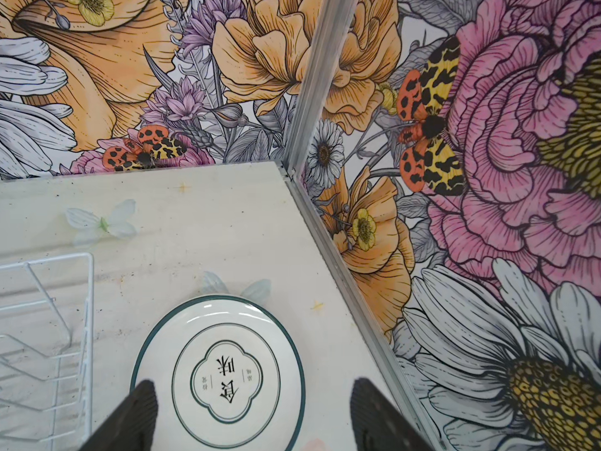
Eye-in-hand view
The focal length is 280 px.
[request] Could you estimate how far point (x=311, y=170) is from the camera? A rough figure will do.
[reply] around 24 inches
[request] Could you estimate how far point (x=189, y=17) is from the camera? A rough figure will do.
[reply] around 15 inches
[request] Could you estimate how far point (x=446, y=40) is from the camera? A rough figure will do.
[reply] around 13 inches
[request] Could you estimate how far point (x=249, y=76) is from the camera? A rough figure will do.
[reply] around 19 inches
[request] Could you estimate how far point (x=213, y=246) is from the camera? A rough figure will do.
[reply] around 17 inches
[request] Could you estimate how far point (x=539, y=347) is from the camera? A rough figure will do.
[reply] around 11 inches
